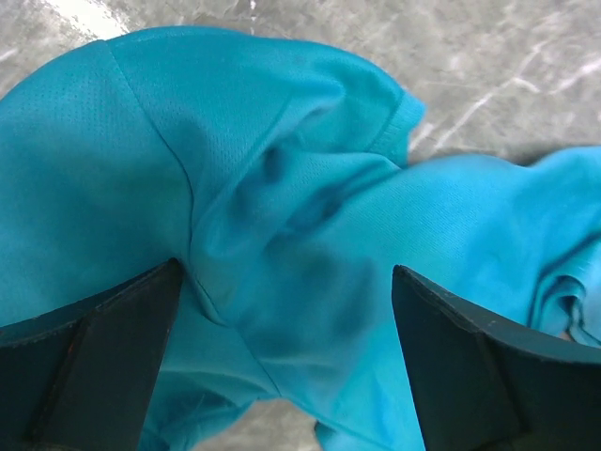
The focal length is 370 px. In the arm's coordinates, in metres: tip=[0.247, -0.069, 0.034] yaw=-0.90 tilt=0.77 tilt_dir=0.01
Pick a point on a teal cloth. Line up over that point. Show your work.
Teal cloth: pixel (238, 155)
Spot straight below the gripper: (270, 261)
Offset right in the picture ≈ -0.016 m
Offset up in the picture ≈ 0.047 m
Picture right, in the arm's axes = (cos(yaw), sin(yaw)) = (cos(-0.90), sin(-0.90)) = (0.622, -0.783)
Picture up, in the arm's axes = (-sin(yaw), cos(yaw)) = (0.783, 0.622)
Move = offset right × picture right + offset up × picture up = -0.016 × (0.622, -0.783) + 0.047 × (0.783, 0.622) = (0.027, 0.042) m
Target = tip + move = (0.247, -0.069) + (0.027, 0.042) = (0.274, -0.027) m
Distance to move = √(0.027² + 0.042²) = 0.050 m
Lined up before the move (within 0.02 m)? 0.050 ≥ 0.02, so no
